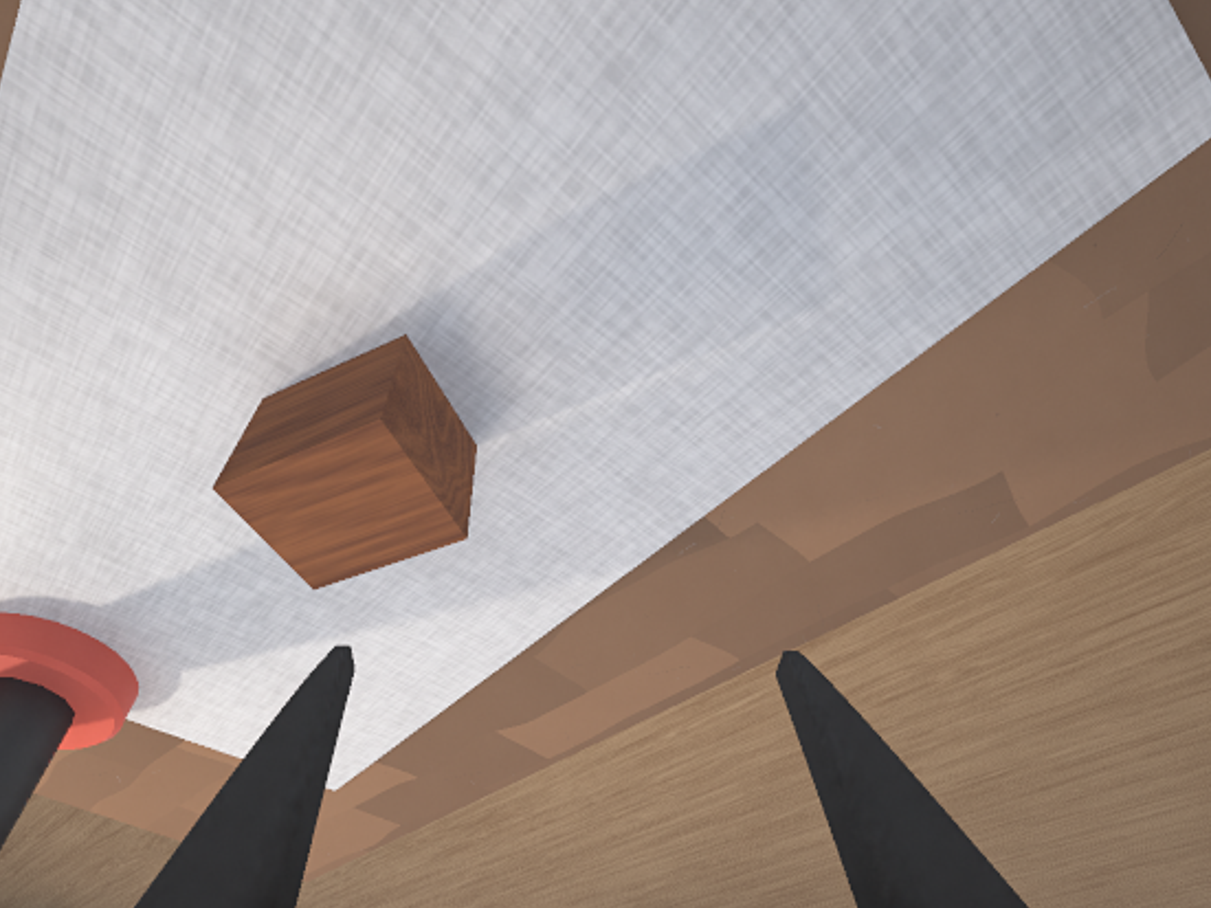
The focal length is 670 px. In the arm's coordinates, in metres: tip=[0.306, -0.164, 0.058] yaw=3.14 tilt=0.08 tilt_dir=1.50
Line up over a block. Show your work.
Block: at (354, 467)
Going straight down, the gripper lands at: (553, 391)
Error right in the image ≈ -0.057 m
Error up in the image ≈ 0.005 m (as if seen from straight overhead; perspective puts the point's pixel below the landing spot)
Image right, in the arm's axes = (cos(yaw), sin(yaw)) = (cos(3.14), sin(3.14)) = (-1.000, 0.002)
Image up, in the arm's axes = (-sin(yaw), cos(yaw)) = (-0.002, -1.000)
Move = error right × image right + error up × image up = -0.057 × (-1.000, 0.002) + 0.005 × (-0.002, -1.000) = (0.057, -0.005) m
New position = tip + move = (0.306, -0.164) + (0.057, -0.005) = (0.363, -0.169) m
Distance to move = √(0.057² + (-0.005)²) = 0.057 m
Lined up before the move (within 0.02 m)? 0.057 ≥ 0.02, so no
